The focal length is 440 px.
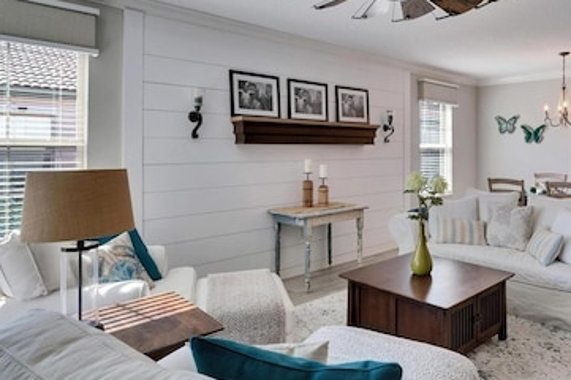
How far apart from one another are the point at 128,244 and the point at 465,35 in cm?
349

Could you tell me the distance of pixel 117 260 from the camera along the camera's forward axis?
3.17 meters

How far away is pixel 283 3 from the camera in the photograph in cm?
352

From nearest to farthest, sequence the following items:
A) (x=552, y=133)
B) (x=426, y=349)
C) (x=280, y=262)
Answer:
(x=426, y=349) → (x=280, y=262) → (x=552, y=133)

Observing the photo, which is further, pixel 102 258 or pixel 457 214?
pixel 457 214

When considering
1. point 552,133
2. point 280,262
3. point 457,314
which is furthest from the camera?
point 552,133

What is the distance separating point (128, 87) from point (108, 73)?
6.8 inches

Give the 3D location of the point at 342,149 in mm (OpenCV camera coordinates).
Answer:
(682, -477, 5124)

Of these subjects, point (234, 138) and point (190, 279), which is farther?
point (234, 138)

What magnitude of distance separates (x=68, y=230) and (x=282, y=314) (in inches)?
52.7

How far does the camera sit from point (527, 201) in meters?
4.16

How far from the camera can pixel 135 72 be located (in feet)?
12.3

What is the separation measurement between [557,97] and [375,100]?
2931mm

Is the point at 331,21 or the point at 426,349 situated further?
the point at 331,21

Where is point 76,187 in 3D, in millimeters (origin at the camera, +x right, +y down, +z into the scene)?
(-718, -22, 1758)

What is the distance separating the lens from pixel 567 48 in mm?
4352

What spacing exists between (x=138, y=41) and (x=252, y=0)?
3.21 ft

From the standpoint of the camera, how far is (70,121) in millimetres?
3560

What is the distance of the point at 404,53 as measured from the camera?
16.5ft

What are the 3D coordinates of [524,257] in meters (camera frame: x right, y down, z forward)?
(1.97, 0.56, 3.45)

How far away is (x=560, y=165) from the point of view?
5.93 metres

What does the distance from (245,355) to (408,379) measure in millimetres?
806

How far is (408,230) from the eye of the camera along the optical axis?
4.18m
